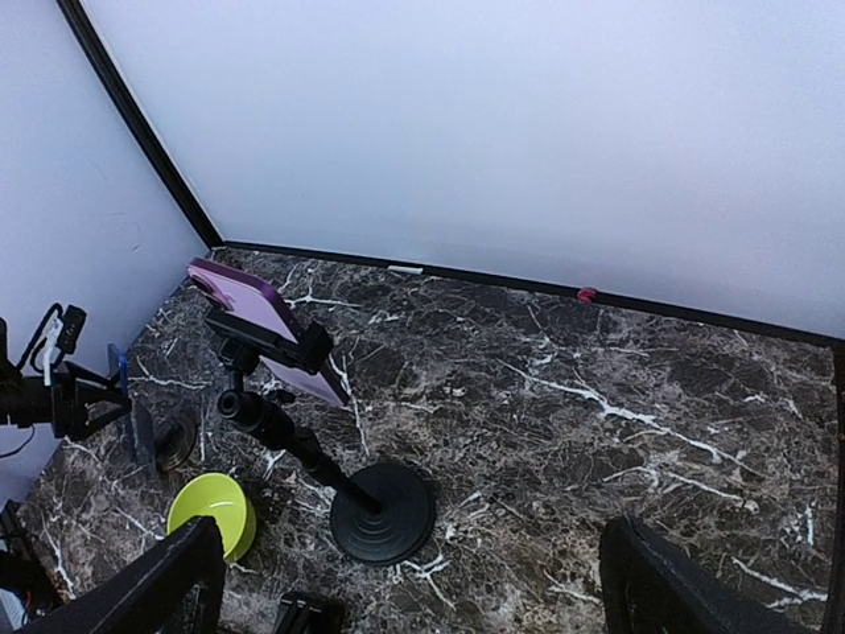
Hand placement for shoving the purple-cased phone at column 244, row 296 toward the gripper: left or right side of it, from the camera's view?
Answer:
left
Would a rightward sideways sweep of the gripper, in the camera's view, be the direction that could clip the purple-cased phone at column 244, row 296?
Answer:
no
